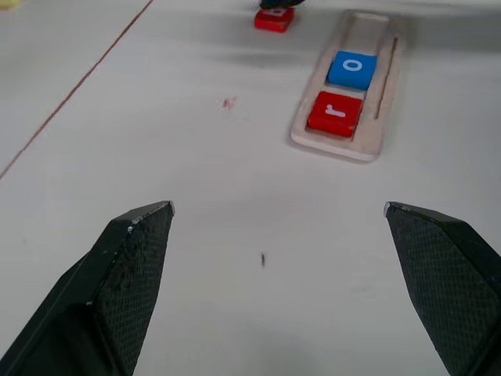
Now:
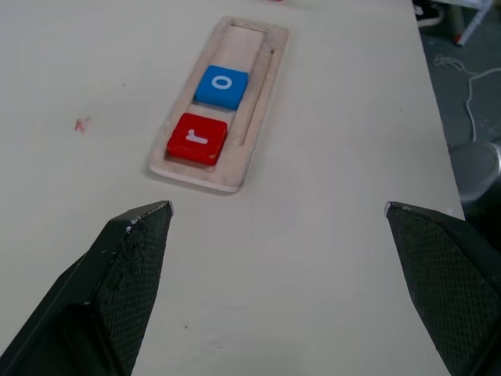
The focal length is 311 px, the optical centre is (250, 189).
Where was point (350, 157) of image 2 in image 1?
[489, 133]
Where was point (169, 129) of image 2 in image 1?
[306, 105]
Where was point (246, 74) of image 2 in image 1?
[375, 58]
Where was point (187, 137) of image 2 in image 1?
[326, 111]
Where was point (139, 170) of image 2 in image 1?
[281, 139]
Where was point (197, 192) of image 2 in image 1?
[336, 159]
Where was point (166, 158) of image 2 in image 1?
[306, 129]
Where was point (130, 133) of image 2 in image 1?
[271, 109]
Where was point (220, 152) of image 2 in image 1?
[357, 124]
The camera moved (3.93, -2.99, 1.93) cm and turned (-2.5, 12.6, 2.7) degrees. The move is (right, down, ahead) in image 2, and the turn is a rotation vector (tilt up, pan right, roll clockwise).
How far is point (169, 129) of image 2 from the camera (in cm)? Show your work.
Same point in image 1: (306, 105)
Lens distortion: small
Corrected for the turn = (306, 105) rotated by (2.5, -12.6, -2.7) degrees = (233, 91)
Parallax in x = 233 - 169 = 64 px
Pixels from centre = 233 - 250 = -17 px
Depth = (focal length * move right - pixels from centre * move ahead) / parallax = (311 * 3.93 - (-17) * 1.93) / 64 = (1222.23 - (-32.81)) / 64 = 1255.04 / 64 = 19.6 cm
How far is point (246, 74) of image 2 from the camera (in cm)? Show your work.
Same point in image 1: (375, 58)
Lens distortion: small
Corrected for the turn = (375, 58) rotated by (2.5, -12.6, -2.7) degrees = (296, 46)
Parallax in x = 296 - 246 = 50 px
Pixels from centre = 296 - 250 = 46 px
Depth = (focal length * move right - pixels from centre * move ahead) / parallax = (311 * 3.93 - 46 * 1.93) / 50 = (1222.23 - 88.78) / 50 = 1133.45 / 50 = 22.7 cm
